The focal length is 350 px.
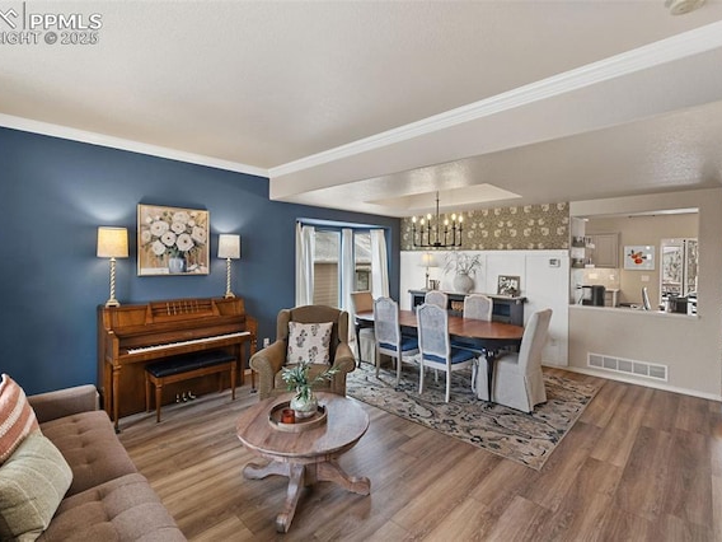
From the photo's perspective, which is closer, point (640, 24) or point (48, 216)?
point (640, 24)

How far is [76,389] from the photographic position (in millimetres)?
2384

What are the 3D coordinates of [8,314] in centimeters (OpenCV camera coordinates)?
(-303, 38, 292)

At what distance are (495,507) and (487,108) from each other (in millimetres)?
2693

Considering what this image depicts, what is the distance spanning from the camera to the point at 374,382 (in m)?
4.47

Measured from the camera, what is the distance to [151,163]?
369cm

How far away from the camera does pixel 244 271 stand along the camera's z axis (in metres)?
4.48

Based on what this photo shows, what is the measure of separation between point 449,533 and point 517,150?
8.22ft

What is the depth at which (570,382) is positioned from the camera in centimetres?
458

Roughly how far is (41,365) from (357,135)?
356 centimetres

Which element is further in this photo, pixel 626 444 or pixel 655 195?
pixel 655 195

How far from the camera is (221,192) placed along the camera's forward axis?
4233 millimetres

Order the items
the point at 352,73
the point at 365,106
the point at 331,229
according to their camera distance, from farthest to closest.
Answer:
the point at 331,229 > the point at 365,106 > the point at 352,73

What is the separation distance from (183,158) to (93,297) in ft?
5.68

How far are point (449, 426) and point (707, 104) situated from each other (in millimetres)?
2866

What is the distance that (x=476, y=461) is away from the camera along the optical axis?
108 inches

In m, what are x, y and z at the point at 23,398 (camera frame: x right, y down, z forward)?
(-1.75, 0.66, 1.77)

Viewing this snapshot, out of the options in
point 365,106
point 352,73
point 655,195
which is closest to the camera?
point 352,73

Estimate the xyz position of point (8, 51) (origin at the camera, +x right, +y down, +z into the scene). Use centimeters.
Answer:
(-207, -128, 199)

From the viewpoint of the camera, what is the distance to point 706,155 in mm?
2889

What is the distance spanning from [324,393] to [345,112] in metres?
2.23

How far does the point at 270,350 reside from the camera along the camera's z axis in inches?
131
